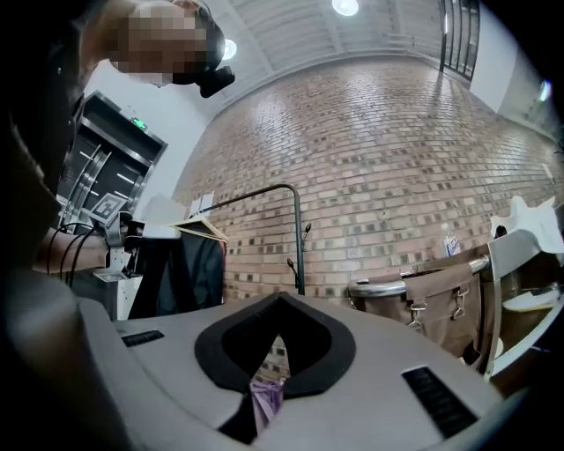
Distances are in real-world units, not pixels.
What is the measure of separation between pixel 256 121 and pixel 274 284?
84.08 inches

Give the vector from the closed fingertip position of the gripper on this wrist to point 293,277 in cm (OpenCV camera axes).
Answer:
(6.8, 25.0, 62.0)

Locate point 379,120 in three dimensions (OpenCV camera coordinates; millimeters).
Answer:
(858, -927, 835)

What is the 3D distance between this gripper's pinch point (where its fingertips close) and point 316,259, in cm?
64.7

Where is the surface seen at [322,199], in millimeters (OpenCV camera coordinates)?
(254, -162, 819)

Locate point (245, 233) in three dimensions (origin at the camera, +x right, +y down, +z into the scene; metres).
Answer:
(-0.279, 0.069, 0.984)

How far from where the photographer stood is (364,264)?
0.596 meters

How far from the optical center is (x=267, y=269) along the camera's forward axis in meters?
0.811

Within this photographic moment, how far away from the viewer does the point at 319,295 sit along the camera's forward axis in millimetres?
635

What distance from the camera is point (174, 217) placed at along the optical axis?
4.688ft

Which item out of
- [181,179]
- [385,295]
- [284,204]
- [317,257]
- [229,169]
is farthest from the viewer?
[181,179]

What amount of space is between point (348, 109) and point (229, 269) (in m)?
1.863

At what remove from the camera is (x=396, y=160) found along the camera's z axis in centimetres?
68.2

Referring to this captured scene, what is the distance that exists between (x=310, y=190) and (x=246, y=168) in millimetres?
774

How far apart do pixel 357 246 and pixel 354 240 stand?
36mm

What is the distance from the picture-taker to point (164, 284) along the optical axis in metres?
0.620

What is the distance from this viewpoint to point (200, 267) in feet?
2.701

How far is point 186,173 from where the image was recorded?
7.125ft

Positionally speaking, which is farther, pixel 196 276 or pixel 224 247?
pixel 224 247

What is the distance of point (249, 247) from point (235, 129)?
2.085 metres

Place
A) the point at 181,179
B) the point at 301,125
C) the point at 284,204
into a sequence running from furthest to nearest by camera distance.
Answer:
the point at 181,179
the point at 301,125
the point at 284,204

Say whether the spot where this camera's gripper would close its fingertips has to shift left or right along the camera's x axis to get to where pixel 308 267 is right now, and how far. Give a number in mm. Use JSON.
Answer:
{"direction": "right", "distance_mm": 154}

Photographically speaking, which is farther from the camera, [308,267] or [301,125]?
[301,125]

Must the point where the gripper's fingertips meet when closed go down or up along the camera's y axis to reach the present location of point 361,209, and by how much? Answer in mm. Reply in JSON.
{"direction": "up", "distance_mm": 143}

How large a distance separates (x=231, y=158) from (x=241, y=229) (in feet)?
3.500

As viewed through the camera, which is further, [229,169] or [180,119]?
[180,119]

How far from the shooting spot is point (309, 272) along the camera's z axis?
699 millimetres
